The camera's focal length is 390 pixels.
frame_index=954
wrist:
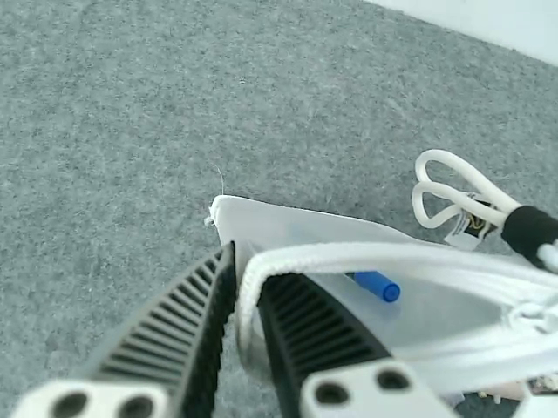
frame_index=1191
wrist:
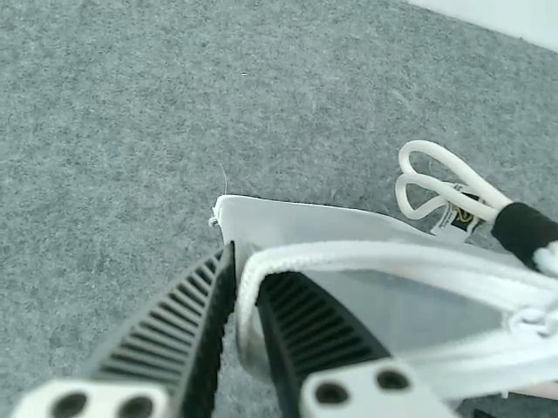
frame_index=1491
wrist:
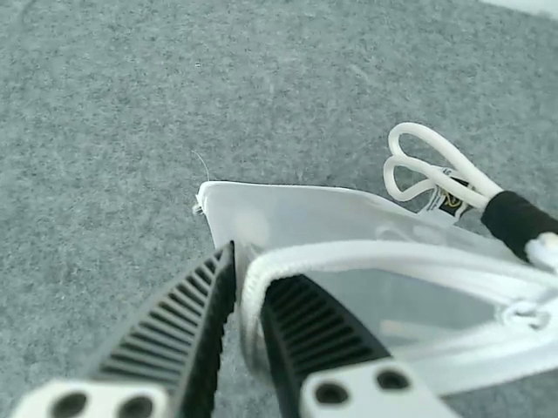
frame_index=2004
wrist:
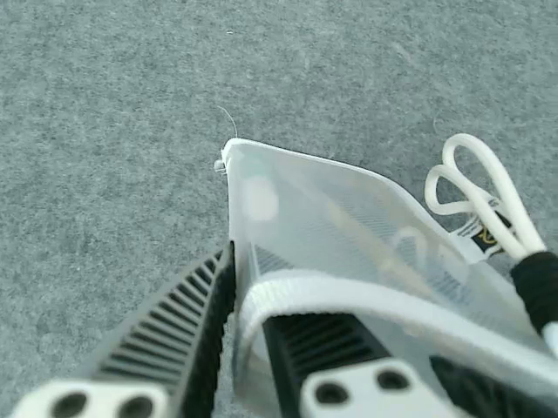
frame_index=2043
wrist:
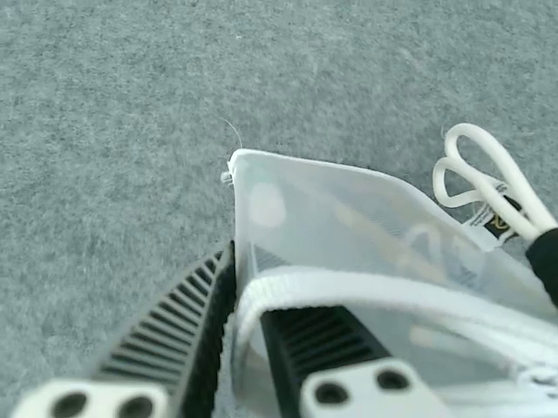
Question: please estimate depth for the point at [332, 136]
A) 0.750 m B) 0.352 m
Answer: B)

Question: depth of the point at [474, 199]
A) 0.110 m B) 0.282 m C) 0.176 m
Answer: B)

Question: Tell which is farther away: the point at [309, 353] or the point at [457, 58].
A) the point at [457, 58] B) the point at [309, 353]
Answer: A)

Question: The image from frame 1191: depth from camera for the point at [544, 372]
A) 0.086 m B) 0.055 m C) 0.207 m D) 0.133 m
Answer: D)

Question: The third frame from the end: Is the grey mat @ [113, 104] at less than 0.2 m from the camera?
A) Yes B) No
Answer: B)

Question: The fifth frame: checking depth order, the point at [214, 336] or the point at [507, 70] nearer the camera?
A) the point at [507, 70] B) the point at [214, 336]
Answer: B)

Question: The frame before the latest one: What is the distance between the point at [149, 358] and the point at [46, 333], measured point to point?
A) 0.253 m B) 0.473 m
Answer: A)

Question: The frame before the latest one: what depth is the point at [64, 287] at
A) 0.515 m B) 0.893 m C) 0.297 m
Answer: C)

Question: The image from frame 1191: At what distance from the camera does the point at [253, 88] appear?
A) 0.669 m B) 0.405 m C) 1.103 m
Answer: B)

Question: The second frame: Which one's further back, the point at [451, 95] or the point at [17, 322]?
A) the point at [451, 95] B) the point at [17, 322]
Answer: A)

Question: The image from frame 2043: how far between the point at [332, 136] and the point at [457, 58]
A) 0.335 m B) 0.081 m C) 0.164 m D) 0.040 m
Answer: C)

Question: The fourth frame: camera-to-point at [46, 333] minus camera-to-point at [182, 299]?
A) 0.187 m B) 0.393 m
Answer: A)

